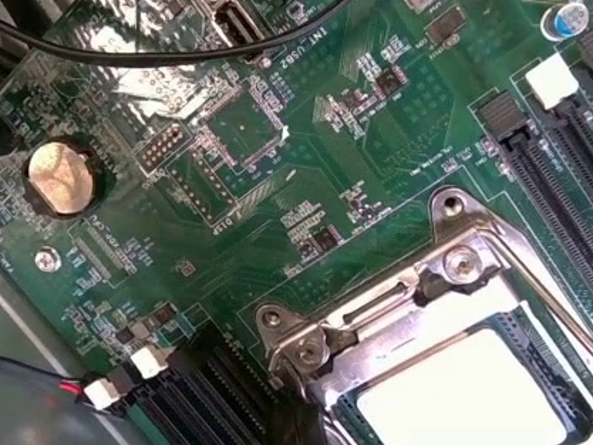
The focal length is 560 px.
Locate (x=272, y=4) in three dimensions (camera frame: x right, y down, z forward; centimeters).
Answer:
(-0.6, -5.0, 13.4)

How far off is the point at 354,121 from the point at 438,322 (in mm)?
54

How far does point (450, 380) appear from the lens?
145mm

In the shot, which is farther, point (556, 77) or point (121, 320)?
point (121, 320)

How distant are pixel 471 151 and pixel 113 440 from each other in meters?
0.14

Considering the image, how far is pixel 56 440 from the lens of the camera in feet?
0.50

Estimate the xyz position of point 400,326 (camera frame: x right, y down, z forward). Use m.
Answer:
(0.026, 0.026, 0.143)

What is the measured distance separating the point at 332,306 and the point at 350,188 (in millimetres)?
32

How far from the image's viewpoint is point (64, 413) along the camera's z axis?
0.16m

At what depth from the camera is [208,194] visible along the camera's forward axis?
151 mm

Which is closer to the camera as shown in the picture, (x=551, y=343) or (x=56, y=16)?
(x=551, y=343)

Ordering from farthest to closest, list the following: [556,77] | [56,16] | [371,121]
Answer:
1. [56,16]
2. [371,121]
3. [556,77]

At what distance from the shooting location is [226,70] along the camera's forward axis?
141mm

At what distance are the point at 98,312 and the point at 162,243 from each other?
33 mm

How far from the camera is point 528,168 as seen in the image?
5.21 inches

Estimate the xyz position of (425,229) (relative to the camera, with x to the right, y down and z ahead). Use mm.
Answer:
(32, 2, 144)

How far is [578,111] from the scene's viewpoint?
0.381 ft

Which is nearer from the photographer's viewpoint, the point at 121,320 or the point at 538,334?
the point at 538,334

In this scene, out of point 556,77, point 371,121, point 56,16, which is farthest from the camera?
point 56,16

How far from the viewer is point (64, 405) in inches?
6.32

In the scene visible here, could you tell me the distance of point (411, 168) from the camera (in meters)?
0.14

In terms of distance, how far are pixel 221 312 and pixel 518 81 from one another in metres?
0.10

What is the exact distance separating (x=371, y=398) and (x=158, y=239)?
7.4cm
